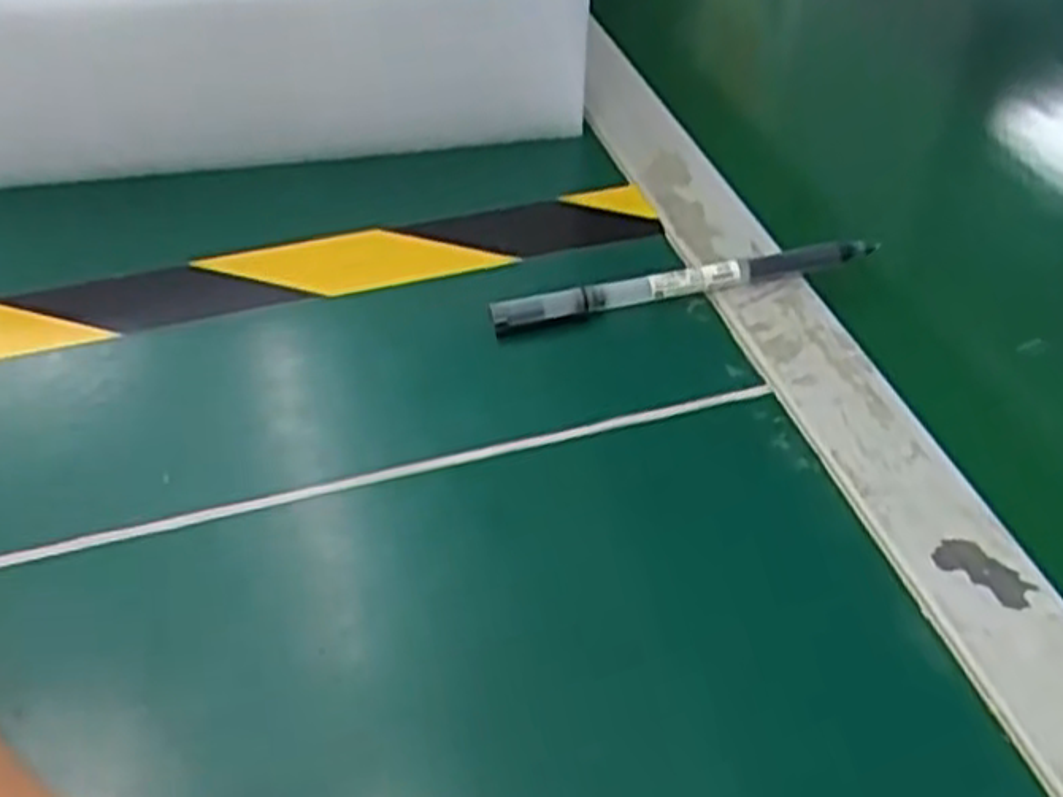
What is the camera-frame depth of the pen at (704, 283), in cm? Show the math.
Opposite edges: (490, 320), (871, 244)
True span across the view: about 15.1 cm
Span in the image = sqrt((871 - 490)^2 + (320 - 244)^2) = 389 px
Focal length: about 1050 px
Distance from the camera = focal length * true span / span in the image = 1050 * 15.1 / 389 = 40.8 cm
